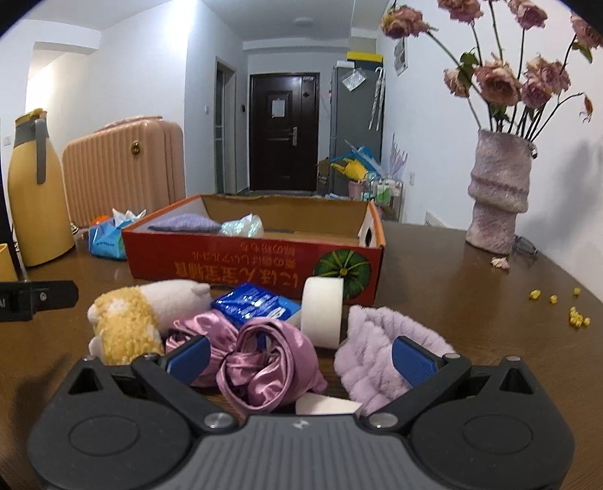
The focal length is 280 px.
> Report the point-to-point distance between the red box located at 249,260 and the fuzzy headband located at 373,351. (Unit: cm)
roughly 17.1 centimeters
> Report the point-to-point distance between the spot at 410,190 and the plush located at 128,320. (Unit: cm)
roughly 188.1 centimeters
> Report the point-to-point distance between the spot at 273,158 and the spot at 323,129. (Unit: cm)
roughly 98.6 centimeters
